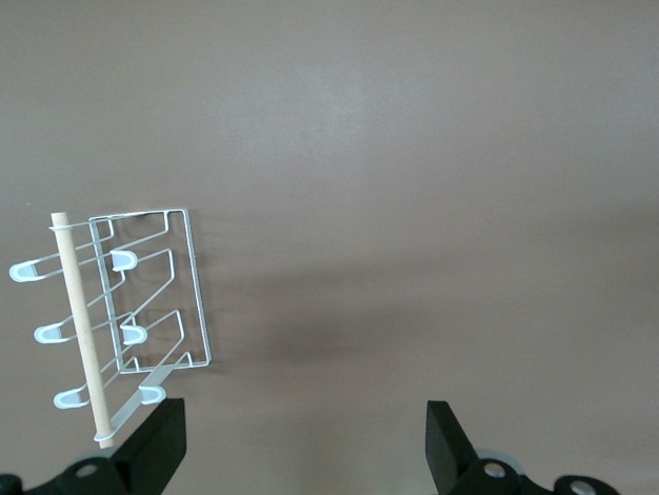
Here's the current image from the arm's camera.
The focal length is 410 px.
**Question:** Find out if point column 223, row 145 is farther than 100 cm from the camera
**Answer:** No

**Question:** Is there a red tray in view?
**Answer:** No

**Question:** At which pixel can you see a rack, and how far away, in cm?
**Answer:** column 152, row 300, 58 cm

